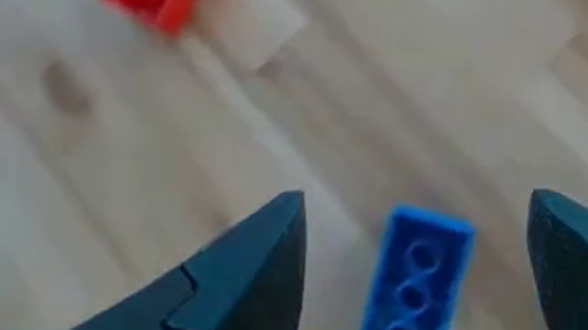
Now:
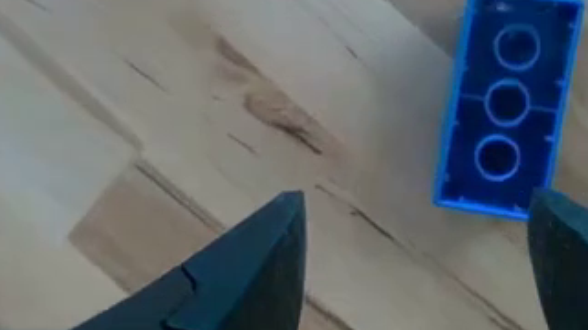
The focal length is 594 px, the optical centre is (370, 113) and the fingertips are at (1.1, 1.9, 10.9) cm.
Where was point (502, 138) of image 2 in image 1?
[404, 325]
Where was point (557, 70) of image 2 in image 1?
[448, 280]
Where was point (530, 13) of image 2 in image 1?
[433, 235]
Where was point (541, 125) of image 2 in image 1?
[433, 319]
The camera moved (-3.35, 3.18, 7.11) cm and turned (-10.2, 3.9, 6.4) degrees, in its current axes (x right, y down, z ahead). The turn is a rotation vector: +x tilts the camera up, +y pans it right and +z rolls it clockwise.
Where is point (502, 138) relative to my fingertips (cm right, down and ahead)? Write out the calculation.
Match in image 1: (404, 325)
Lens distortion: small
With the camera's turn undone = (404, 325) rotated by (10.2, -3.9, -6.4) degrees = (379, 209)
Shift in x = 379 − 502 = -123 px
Pixels from centre = 379 − 370 = 9 px
Depth = (focal length × move right − pixels from centre × move ahead) / shift = (594 × (-3.35) − 9 × 7.11) / (-123) = (-1989.9 − 63.99) / (-123) = -2053.89 / (-123) = 16.7 cm
Right of the camera = (x − centre x) × depth / focal length = (502 − 370) × 16.7 / 594 = 3.7 cm
Down from the camera = (y − centre y) × depth / focal length = (138 − 113) × 16.7 / 594 = 0.7 cm
From the fingertips = (right, down, depth) − fingertips = (3.7, 0.7, 16.7) − (1.1, 1.9, 10.9) = (2.6, -1.2, 5.8) cm
If I closed now, would that point be between the fingertips? no
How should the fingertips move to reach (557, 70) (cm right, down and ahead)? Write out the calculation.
Match in image 1: (448, 280)
Lens distortion: small
With the camera's turn undone = (448, 280) rotated by (10.2, -3.9, -6.4) degrees = (417, 163)
Shift in x = 417 − 557 = -140 px
Pixels from centre = 417 − 370 = 47 px
Depth = (focal length × move right − pixels from centre × move ahead) / shift = (594 × (-3.35) − 47 × 7.11) / (-140) = (-1989.9 − 334.17) / (-140) = -2324.07 / (-140) = 16.6 cm
Right of the camera = (x − centre x) × depth / focal length = (557 − 370) × 16.6 / 594 = 5.2 cm
Down from the camera = (y − centre y) × depth / focal length = (70 − 113) × 16.6 / 594 = -1.2 cm
From the fingertips = (right, down, depth) − fingertips = (5.2, -1.2, 16.6) − (1.1, 1.9, 10.9) = (4.1, -3.1, 5.7) cm
If I closed now, would that point be between the fingertips? no
